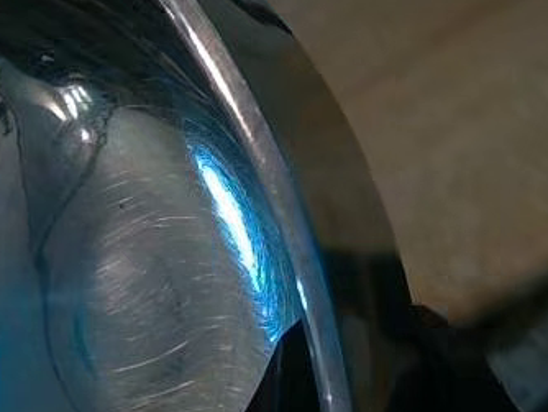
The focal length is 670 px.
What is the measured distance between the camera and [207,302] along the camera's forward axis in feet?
0.390

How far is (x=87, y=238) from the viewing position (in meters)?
0.134

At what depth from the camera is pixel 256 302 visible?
113mm

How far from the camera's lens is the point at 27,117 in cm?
14.0

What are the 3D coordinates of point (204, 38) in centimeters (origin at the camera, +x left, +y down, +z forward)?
(0.7, -1.7, 7.0)

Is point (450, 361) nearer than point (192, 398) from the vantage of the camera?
Yes

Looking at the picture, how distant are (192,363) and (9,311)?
51mm

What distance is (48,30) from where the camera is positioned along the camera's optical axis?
128mm

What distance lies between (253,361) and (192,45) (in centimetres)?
6.1

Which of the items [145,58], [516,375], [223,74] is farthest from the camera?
[516,375]

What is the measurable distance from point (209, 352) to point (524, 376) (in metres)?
0.506

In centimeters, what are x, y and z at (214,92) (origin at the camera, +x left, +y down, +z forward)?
(0.6, -1.2, 7.1)

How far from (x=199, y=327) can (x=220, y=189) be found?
26 mm

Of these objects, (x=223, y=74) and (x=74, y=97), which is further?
(x=74, y=97)

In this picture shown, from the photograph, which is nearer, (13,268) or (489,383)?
(489,383)

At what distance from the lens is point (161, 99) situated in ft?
0.392

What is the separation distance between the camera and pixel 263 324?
0.368 feet

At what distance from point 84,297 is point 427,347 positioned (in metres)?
0.079

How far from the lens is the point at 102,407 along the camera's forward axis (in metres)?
0.132

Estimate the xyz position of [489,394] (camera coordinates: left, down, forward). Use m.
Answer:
(-0.024, 0.021, 0.074)

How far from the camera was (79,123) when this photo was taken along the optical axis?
5.21 inches

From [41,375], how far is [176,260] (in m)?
0.045

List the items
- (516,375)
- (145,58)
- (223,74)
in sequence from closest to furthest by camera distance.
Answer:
1. (223,74)
2. (145,58)
3. (516,375)
